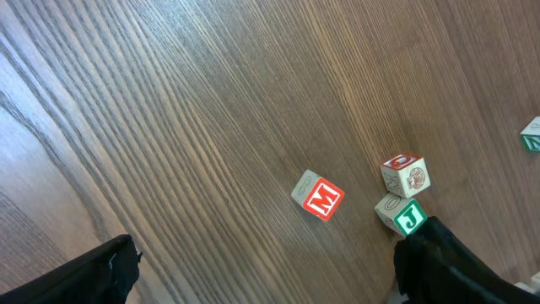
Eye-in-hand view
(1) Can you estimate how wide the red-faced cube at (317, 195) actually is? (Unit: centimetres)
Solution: 4.0 cm
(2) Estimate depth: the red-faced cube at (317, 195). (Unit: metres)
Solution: 0.233 m
